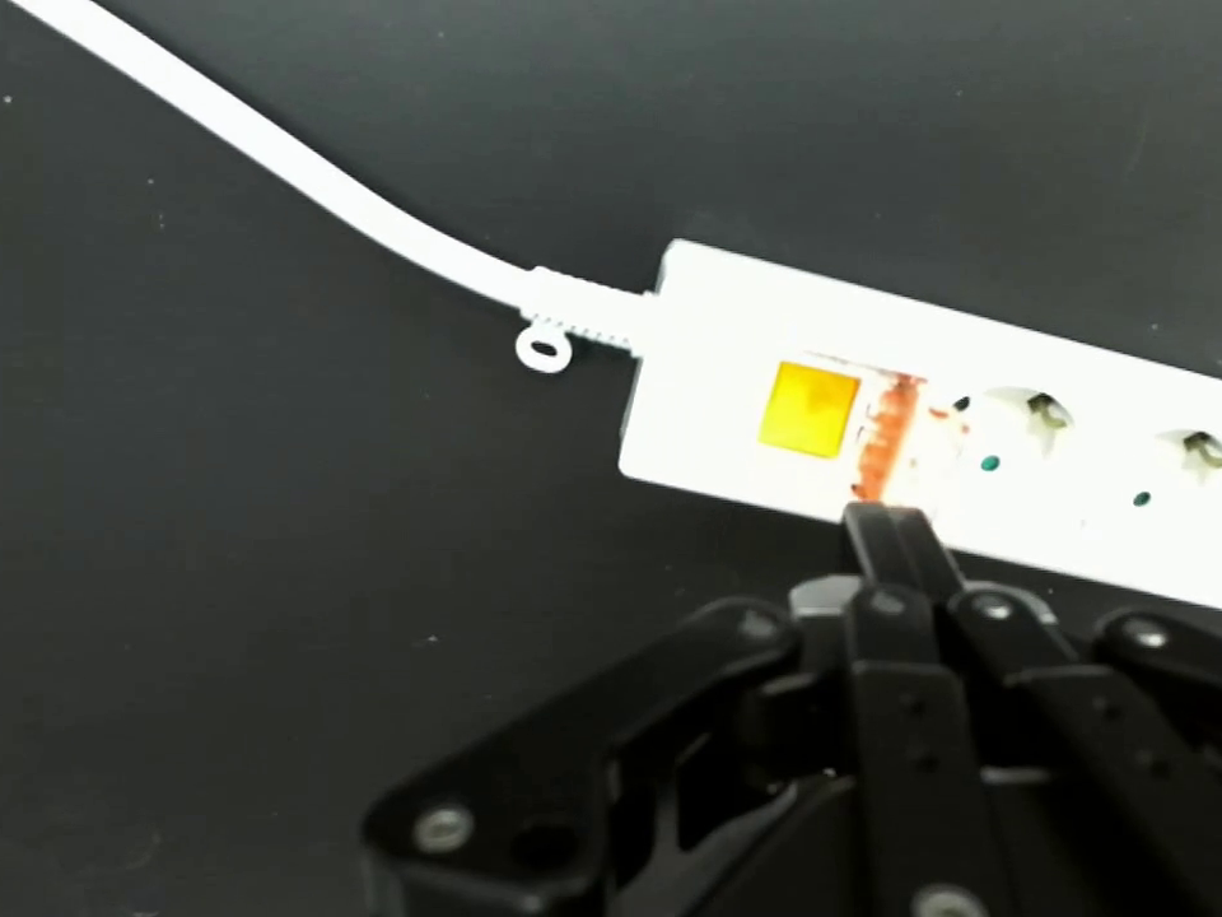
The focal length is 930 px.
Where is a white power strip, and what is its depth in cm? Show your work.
Position in the image: (1153, 479)
Edge pixels: (1069, 574), (1118, 355)
Apparent size = √((1118 - 1069)² + (574 - 355)²) = 224 px
Real size ≈ 5.8 cm
Depth = focal length · real size / apparent size = 930 · 5.8 / 224 = 24.1 cm
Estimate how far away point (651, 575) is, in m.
0.28
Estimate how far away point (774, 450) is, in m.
0.22
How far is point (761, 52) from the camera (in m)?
0.22
